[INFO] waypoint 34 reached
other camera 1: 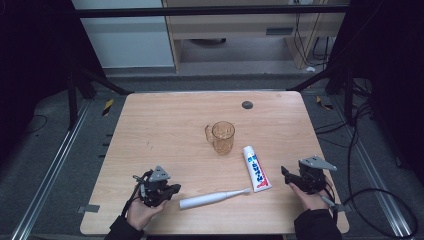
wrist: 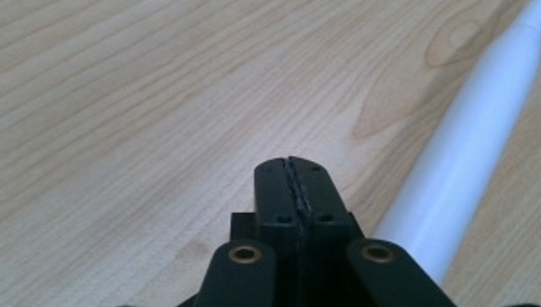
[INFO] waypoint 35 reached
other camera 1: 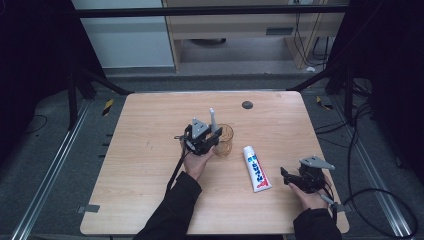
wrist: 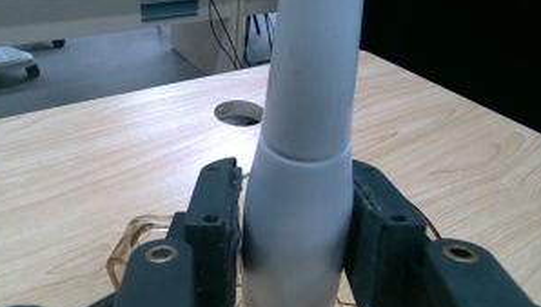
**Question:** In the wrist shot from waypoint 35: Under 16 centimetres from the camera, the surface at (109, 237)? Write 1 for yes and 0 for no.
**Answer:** 0

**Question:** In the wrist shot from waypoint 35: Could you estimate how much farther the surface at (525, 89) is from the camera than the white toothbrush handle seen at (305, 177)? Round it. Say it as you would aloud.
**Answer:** eighty-six centimetres

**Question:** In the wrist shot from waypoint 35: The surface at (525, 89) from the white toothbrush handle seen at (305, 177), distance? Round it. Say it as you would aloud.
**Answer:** one hundred four centimetres

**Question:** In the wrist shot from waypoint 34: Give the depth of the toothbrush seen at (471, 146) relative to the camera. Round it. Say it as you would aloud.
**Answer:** fifteen centimetres

